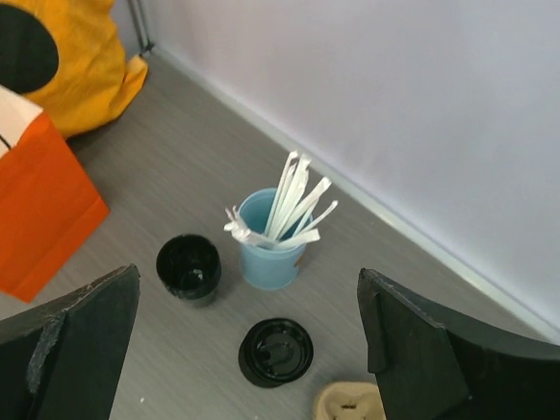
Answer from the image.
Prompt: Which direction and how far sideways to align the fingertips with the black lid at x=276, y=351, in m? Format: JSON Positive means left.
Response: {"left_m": -0.034}

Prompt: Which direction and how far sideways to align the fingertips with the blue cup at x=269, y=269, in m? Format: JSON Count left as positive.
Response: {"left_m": -0.026}

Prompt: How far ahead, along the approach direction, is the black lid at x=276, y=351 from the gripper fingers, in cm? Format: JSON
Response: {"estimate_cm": 12.4}

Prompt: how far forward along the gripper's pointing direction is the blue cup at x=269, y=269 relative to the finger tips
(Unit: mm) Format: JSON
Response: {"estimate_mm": 236}

